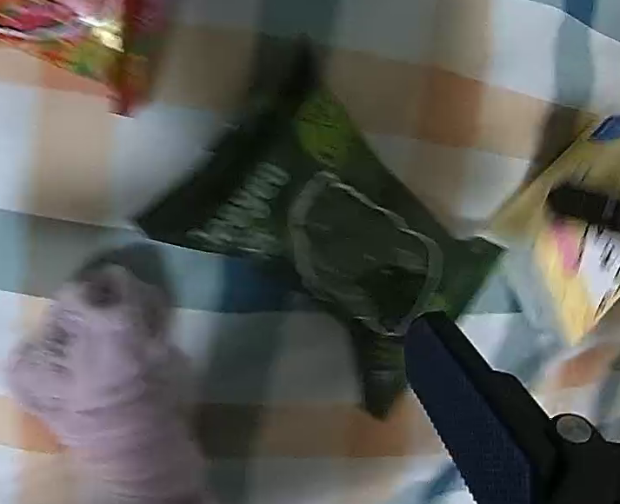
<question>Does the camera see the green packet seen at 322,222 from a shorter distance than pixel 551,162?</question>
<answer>yes</answer>
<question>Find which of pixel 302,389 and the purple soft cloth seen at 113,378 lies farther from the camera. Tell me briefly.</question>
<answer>Pixel 302,389 sits farther back.</answer>
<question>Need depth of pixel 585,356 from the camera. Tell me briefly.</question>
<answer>About 27.9 cm.</answer>
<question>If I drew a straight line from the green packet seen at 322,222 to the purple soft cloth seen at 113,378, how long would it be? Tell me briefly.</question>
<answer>Just about 9.4 cm.</answer>
